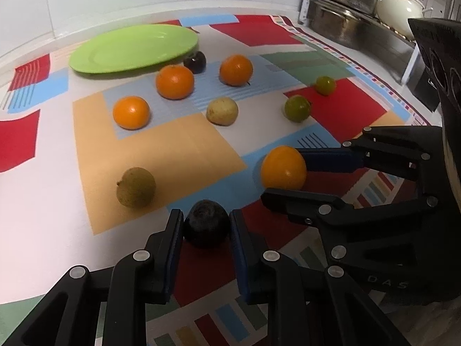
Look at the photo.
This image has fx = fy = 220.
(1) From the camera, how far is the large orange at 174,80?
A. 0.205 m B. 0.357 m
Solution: A.
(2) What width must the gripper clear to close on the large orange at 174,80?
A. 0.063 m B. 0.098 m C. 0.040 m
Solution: C.
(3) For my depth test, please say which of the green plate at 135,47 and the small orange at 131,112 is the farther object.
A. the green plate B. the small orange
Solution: A.
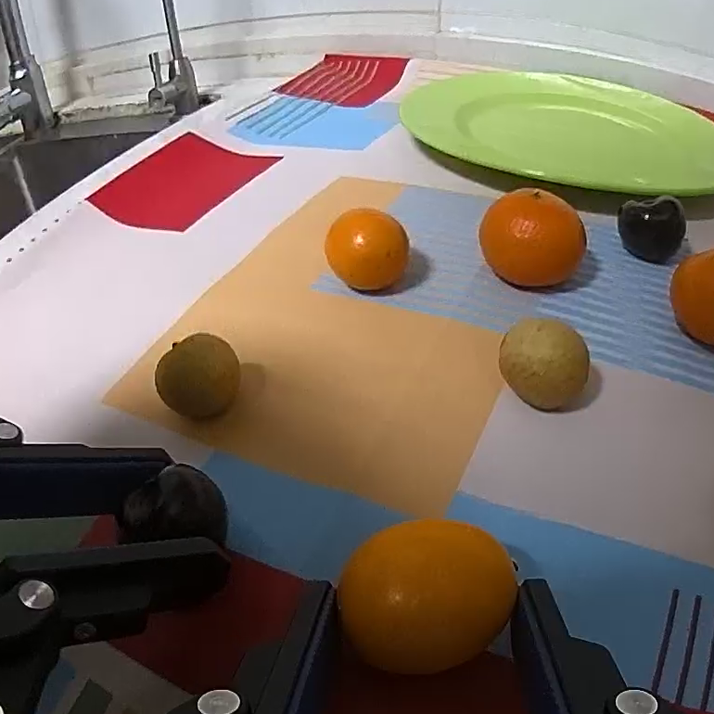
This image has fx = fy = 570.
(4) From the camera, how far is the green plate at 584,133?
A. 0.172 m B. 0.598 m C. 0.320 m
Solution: C.
